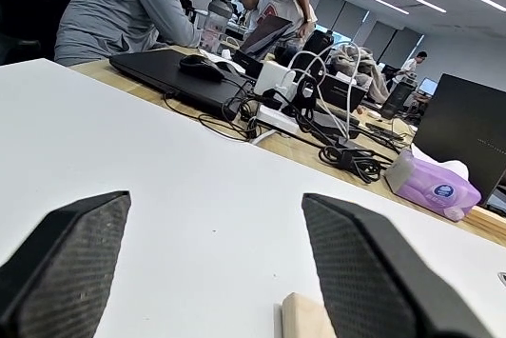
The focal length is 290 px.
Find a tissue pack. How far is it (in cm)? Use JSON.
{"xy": [420, 182], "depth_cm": 51.0}
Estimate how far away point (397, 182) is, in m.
0.552
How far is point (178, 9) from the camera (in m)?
1.011
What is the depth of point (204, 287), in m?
0.206
